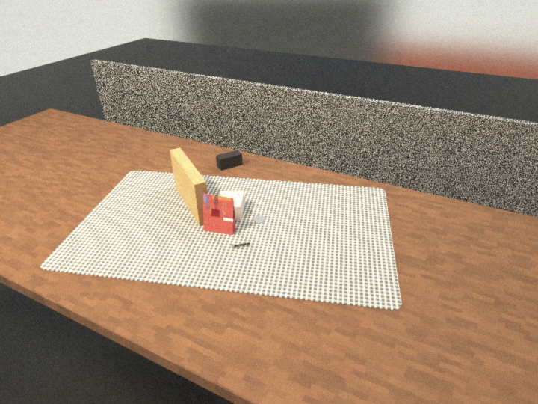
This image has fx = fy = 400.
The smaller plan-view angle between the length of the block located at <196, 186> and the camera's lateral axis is 63°.
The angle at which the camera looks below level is 33°.
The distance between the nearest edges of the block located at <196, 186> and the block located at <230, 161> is 11 centimetres.
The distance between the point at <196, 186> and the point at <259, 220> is 16 centimetres.
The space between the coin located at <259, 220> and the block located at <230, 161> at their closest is 24 centimetres.
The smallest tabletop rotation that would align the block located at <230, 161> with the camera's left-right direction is 30°.
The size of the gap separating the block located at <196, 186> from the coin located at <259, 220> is 9 centimetres.
